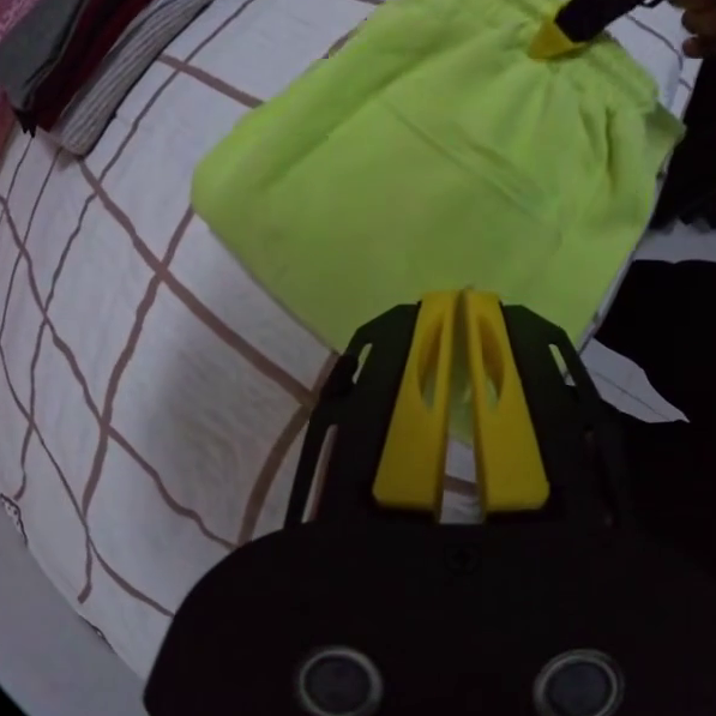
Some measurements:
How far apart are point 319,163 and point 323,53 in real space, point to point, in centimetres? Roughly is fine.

~18 centimetres

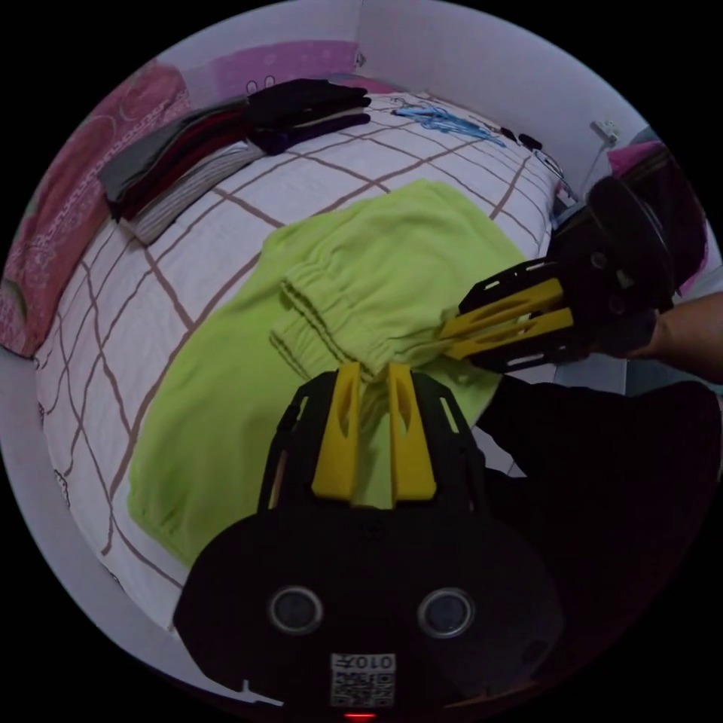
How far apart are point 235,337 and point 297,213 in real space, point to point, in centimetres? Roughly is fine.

~23 centimetres

